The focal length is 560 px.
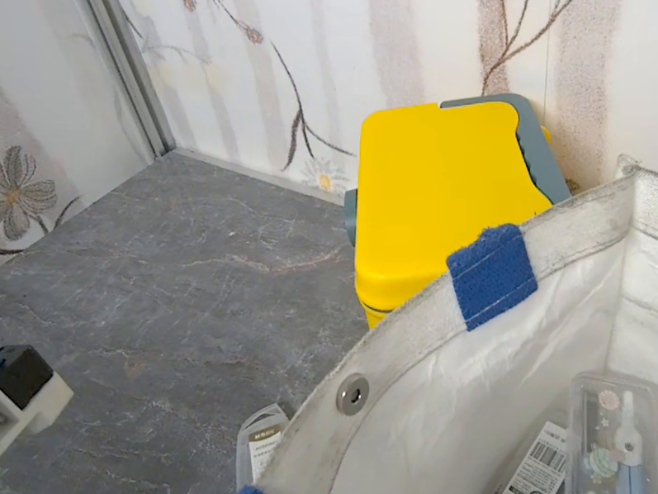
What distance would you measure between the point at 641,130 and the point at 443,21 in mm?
198

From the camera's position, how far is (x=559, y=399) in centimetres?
29.8

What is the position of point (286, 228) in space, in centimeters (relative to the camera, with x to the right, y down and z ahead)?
(-4.6, -2.3, 69.2)

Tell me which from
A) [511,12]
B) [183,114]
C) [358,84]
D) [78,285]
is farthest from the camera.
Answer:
[183,114]

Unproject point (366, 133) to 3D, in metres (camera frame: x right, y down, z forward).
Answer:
(0.037, -0.096, 0.497)

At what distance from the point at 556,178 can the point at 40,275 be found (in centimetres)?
62.0

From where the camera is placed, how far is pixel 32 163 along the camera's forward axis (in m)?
0.789

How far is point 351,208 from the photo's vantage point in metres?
0.448

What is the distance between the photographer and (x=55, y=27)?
29.98 inches

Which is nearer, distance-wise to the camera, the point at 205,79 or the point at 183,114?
the point at 205,79

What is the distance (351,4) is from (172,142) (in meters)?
0.450

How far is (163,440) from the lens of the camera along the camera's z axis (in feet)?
1.651

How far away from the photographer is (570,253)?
244 mm

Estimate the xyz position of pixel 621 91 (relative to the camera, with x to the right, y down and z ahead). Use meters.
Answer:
(0.244, -0.121, 0.435)

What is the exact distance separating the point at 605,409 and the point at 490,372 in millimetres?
83

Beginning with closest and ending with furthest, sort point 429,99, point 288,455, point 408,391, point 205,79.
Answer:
point 288,455
point 408,391
point 429,99
point 205,79

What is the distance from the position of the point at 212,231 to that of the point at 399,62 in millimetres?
312

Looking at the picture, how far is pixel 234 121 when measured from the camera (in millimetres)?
782

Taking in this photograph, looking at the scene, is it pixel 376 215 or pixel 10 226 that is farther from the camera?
pixel 10 226

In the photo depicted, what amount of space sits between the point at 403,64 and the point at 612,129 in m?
0.212

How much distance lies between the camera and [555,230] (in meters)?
0.239

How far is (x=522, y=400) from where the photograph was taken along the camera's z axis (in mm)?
274

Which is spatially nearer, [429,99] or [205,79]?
[429,99]
